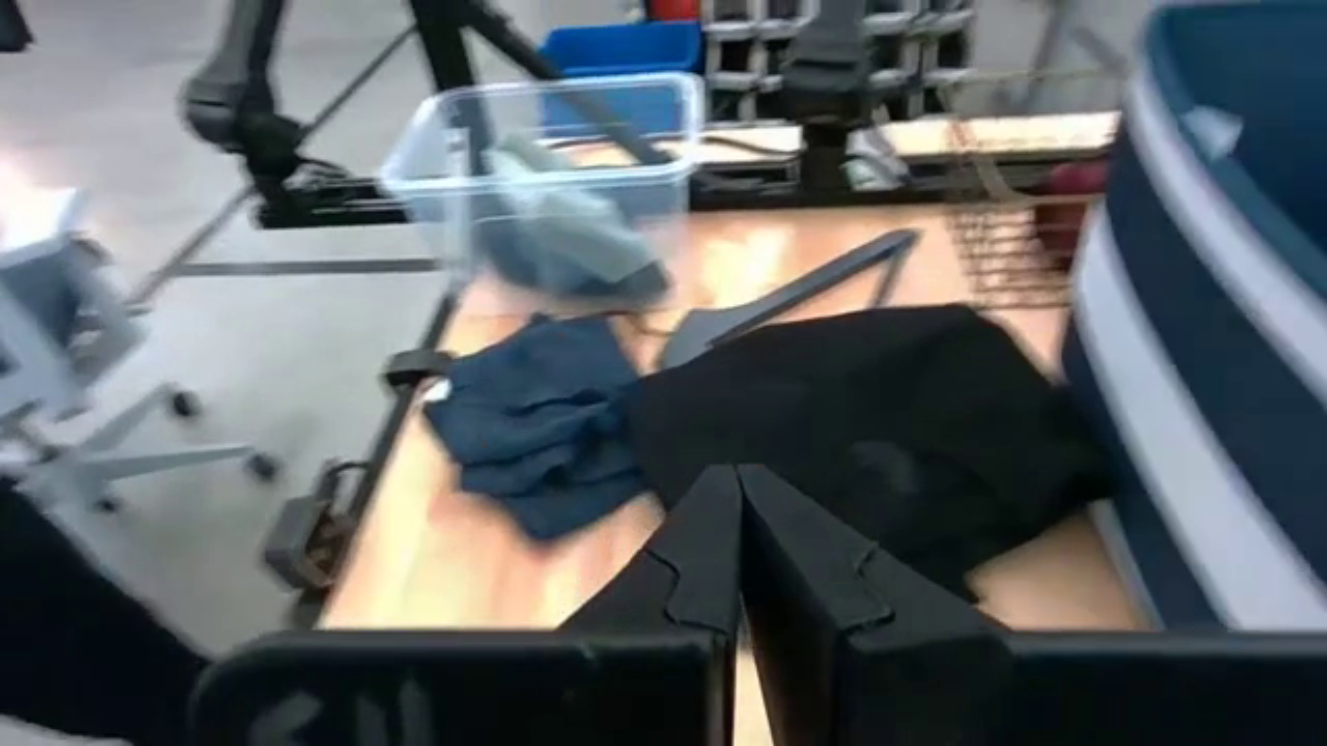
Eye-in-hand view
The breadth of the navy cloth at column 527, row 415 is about 5.5 in.
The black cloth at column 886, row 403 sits 17.7 in from the camera.
